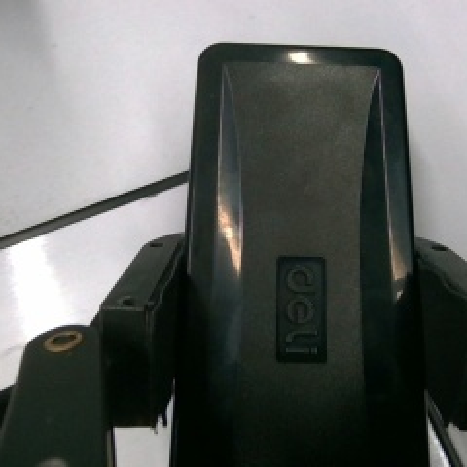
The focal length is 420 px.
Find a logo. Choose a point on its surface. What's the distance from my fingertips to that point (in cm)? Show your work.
Where the fingertips would meet: at (281, 257), depth: about 11.2 cm
Logo: at (302, 275), depth: about 7.9 cm
Ahead = object depth - fingertip depth = 7.9 - 11.2 = -3.3 cm
Right of the fingertips: about 0.1 cm
Down from the fingertips: about 0.1 cm
Distance = sqrt(ahead^2 + right^2 + down^2) = sqrt((-3.3)^2 + 0.1^2 + 0.1^2) = 3.3 cm
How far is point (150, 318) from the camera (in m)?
0.063
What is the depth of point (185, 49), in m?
0.140
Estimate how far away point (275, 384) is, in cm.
7.4
